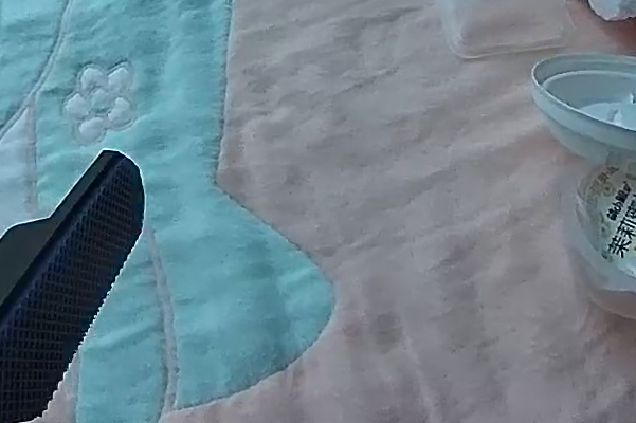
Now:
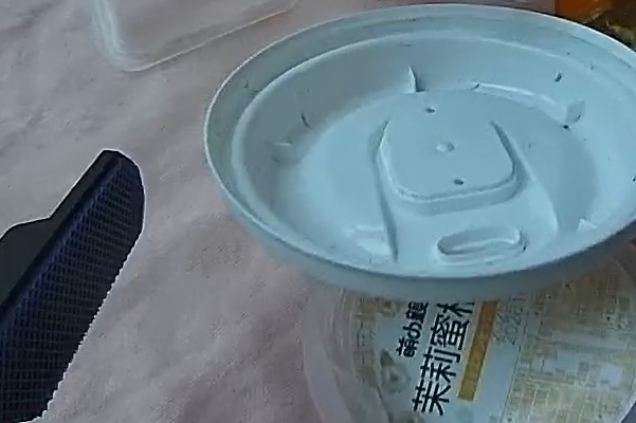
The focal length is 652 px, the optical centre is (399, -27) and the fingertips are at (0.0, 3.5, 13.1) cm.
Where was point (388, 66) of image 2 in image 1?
[618, 88]
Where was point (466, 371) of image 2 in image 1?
out of view
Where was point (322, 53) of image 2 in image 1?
[582, 70]
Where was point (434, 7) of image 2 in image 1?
out of view
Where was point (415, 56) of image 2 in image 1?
[633, 86]
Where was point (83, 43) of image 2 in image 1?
[431, 36]
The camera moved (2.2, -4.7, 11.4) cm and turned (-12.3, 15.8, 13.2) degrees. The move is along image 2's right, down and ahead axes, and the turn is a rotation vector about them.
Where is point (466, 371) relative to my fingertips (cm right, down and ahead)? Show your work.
Match in image 1: out of view, so can't triangulate
Estimated depth ~ 10.5 cm
Right of the camera ~ 1.2 cm
Down from the camera ~ 7.4 cm
Offset = (right, down, depth) - fingertips = (1.2, 7.4, 10.5) - (0.0, 3.5, 13.1) = (1.2, 3.9, -2.6) cm
Between the fingers? no
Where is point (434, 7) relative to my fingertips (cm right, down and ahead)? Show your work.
Match in image 1: out of view, so can't triangulate
Estimated depth ~ 14.8 cm
Right of the camera = (x - centre x) * depth / focal length = (434 - 399) * 14.8 / 652 = 0.8 cm
Down from the camera = (y - centre y) * depth / focal length = (7 - (-27)) * 14.8 / 652 = 0.8 cm
Offset = (right, down, depth) - fingertips = (0.8, 0.8, 14.8) - (0.0, 3.5, 13.1) = (0.8, -2.7, 1.7) cm
Between the fingers? no
